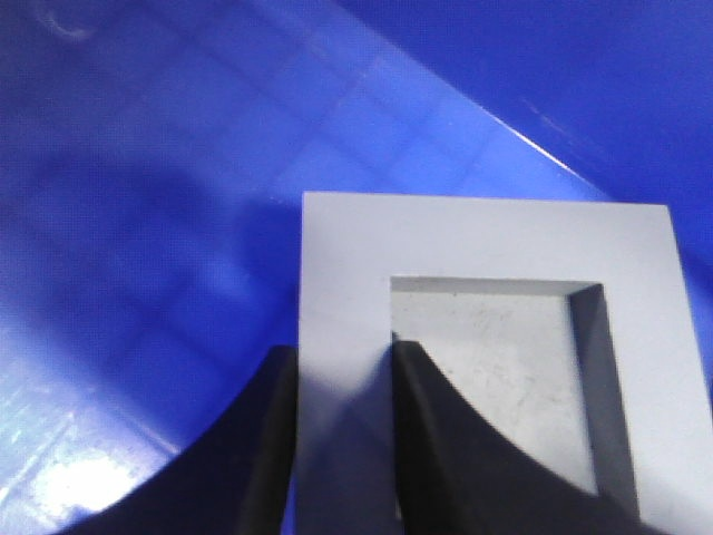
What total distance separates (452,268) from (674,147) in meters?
0.148

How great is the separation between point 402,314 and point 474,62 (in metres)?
0.149

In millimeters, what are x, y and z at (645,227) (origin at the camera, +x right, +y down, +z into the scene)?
(77, -4, 142)

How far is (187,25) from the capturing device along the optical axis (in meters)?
0.243

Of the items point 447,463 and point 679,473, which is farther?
point 679,473

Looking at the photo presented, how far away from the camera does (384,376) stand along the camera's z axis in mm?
126

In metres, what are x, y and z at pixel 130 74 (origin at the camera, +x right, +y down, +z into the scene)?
(-0.089, -0.071, 0.230)

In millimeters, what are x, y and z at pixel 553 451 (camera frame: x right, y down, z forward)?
(52, 52, 138)

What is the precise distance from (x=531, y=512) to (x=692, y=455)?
0.088 metres

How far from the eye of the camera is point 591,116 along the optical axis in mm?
238

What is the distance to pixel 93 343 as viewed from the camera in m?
0.194

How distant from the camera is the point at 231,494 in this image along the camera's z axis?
2.60 inches

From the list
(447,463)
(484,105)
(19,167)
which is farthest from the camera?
(484,105)

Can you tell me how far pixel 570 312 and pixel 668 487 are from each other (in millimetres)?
46

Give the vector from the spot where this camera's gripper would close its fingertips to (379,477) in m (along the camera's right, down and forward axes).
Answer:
(0.007, 0.020, -0.002)

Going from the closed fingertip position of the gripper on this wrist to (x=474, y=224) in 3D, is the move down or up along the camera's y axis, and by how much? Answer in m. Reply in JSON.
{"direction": "up", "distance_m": 0.035}

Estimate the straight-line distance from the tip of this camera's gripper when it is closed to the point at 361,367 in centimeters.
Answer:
0.7

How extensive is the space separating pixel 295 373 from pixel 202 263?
4.30 inches

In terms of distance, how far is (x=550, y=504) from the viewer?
64 millimetres

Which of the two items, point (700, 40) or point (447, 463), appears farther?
point (700, 40)

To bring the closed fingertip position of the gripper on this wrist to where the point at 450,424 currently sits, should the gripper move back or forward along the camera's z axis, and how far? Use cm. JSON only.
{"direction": "back", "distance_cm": 3.6}

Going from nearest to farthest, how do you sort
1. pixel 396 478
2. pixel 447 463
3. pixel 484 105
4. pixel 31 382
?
pixel 447 463
pixel 396 478
pixel 31 382
pixel 484 105

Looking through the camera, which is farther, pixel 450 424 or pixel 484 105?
pixel 484 105

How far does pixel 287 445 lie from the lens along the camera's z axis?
10.1 cm

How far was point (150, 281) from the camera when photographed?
20.4 centimetres

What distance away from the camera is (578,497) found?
0.216ft

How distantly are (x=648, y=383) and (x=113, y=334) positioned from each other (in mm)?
167
